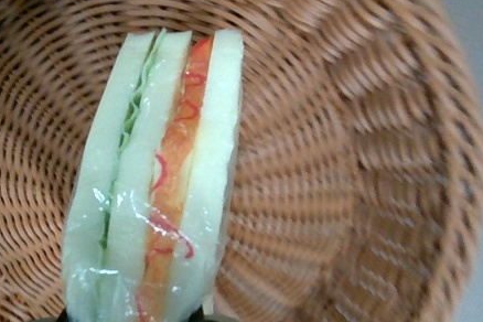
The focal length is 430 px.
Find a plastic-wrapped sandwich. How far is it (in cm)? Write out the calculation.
Pixel: (143, 235)
Endpoints: (68, 216), (222, 235)
Size in the image = sqrt((222 - 68)^2 + (235 - 216)^2) = 155 px
Physical size ≈ 4.8 cm
Depth = focal length * physical size / size in the image = 430 * 4.8 / 155 = 13.3 cm
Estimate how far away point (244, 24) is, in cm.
19.7
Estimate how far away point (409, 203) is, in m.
0.19
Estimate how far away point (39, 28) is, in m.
0.21
